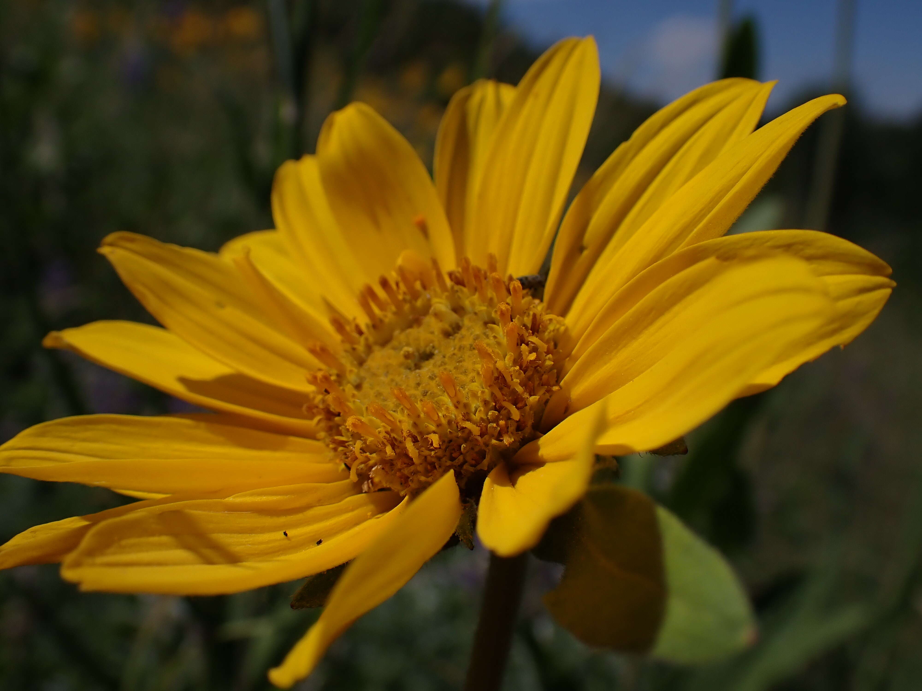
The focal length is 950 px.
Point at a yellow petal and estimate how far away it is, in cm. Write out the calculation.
Location: (230, 541)
Opposite edges: (61, 569), (396, 513)
Size in the image = sqrt((396 - 61)^2 + (569 - 513)^2) = 340 px
True size ≈ 2.8 cm
Distance from the camera = focal length * true size / size in the image = 950 * 2.8 / 340 = 7.8 cm
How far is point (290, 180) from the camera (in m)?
0.121
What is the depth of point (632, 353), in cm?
8.1
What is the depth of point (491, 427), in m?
0.091
